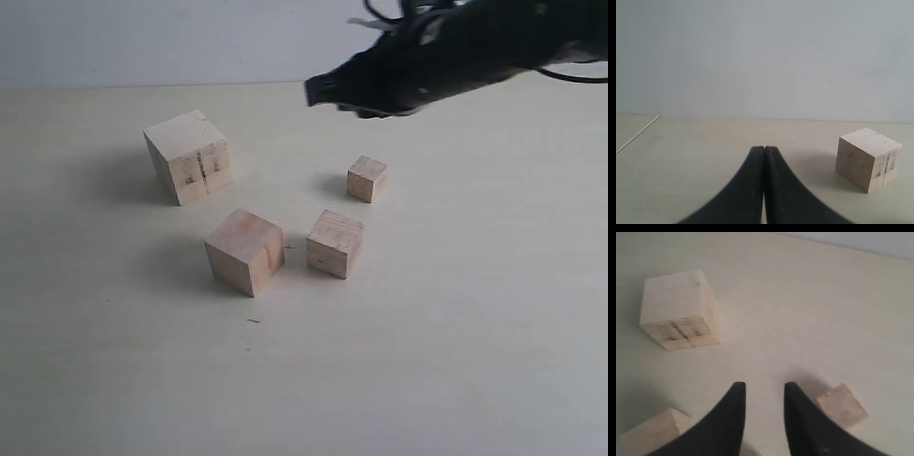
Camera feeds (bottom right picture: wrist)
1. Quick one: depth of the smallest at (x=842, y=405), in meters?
0.247 meters.
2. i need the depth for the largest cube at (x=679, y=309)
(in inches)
That's 11.4 inches.
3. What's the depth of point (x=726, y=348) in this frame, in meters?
About 0.339 meters.
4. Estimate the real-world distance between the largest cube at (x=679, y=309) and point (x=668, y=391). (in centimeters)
Looks like 11.4 centimeters.
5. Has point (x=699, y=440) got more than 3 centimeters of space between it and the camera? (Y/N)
Y
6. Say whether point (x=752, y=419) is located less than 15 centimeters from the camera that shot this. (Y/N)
N
